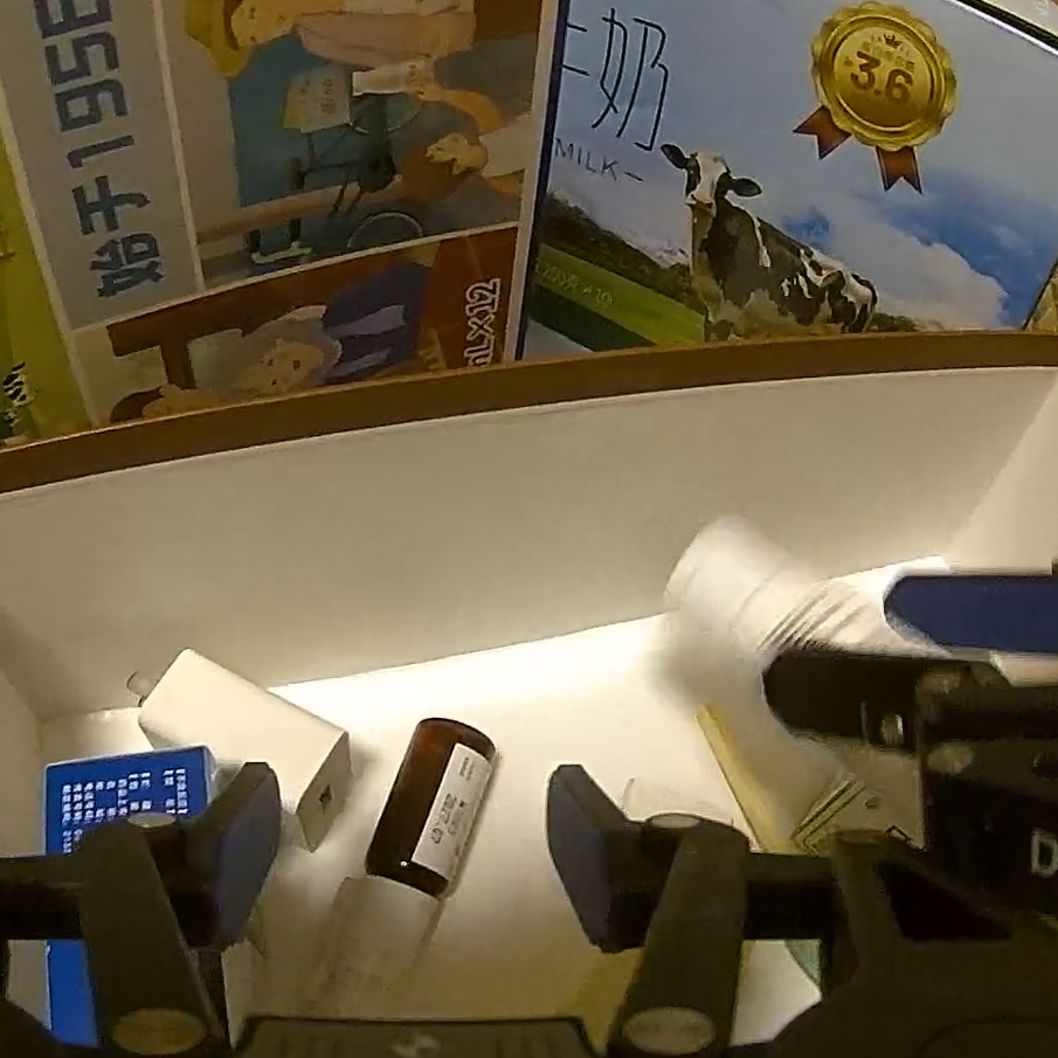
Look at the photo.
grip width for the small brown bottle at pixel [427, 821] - 2.4 cm
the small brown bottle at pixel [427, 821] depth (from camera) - 22.2 cm
